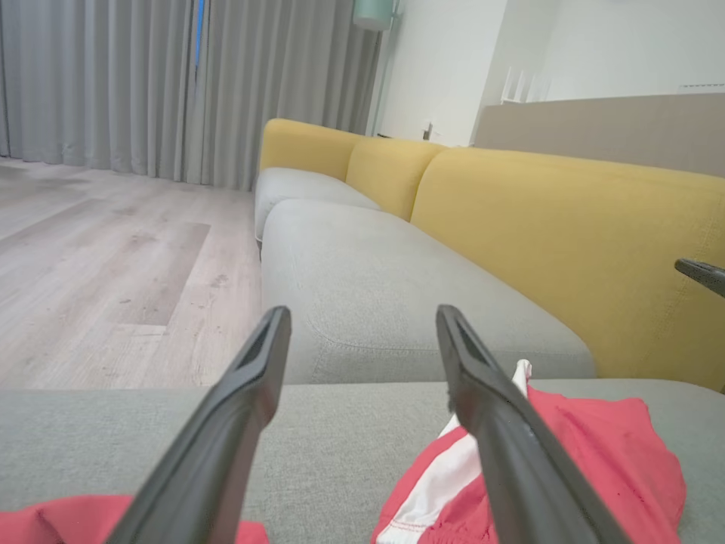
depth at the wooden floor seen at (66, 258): 1.3 meters.
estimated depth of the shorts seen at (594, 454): 0.3 meters.
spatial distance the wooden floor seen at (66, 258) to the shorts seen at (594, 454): 1.7 meters.
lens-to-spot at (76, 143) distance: 2.9 meters.
